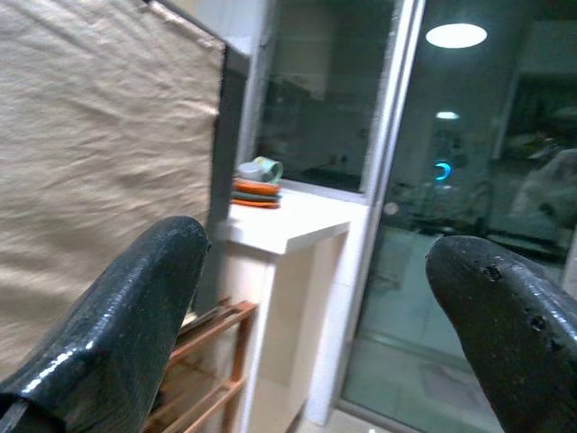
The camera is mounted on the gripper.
Input: Tell me the distance from the viewpoint to the spot at column 188, row 144.
Output: ~507 mm.
Input: Distance of the spot at column 489, row 333 from the lens?
Output: ~75 mm.
Input: camera to the spot at column 480, row 299 distance pls
Output: ~77 mm.
